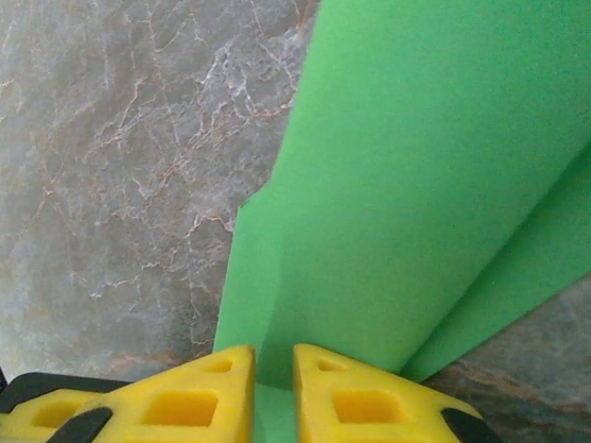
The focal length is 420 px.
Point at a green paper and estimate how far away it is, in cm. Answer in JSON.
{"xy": [455, 81], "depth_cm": 6.7}
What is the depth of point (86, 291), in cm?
18.4
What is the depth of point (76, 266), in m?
0.19
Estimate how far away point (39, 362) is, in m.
0.23
